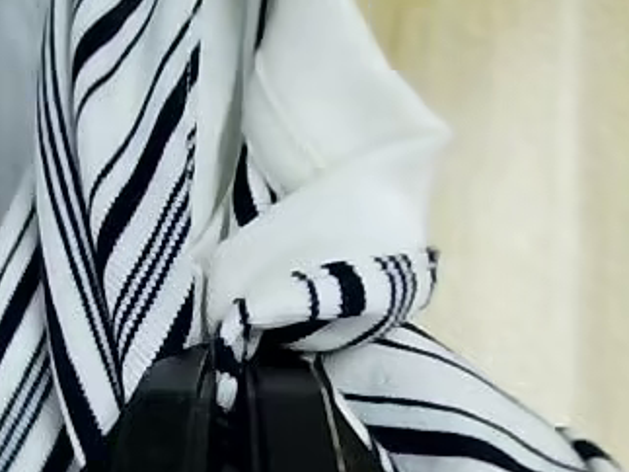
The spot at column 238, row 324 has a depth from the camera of 90 mm.
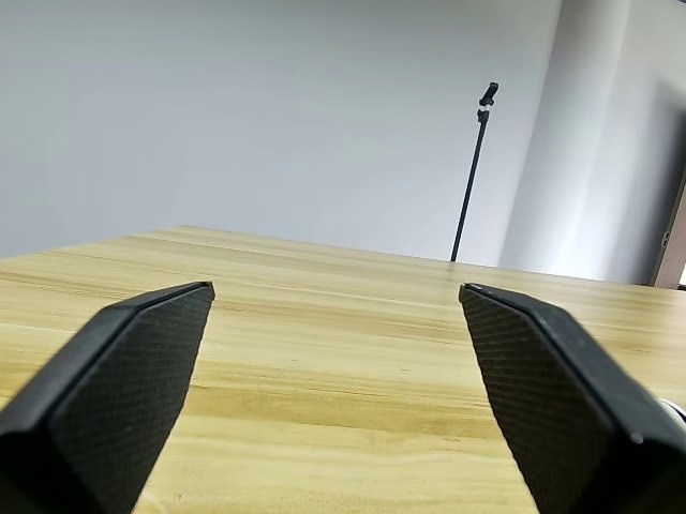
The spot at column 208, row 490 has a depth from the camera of 140 mm.
